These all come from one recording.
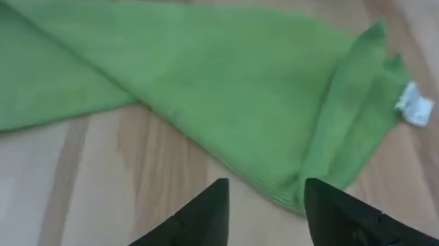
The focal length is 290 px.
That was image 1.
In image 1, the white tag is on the right.
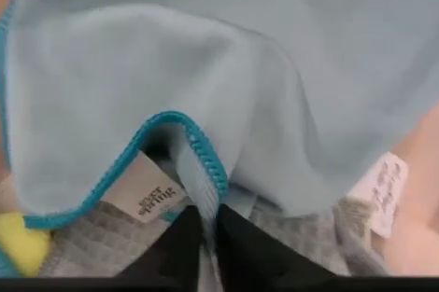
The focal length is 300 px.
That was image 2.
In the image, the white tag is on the left.
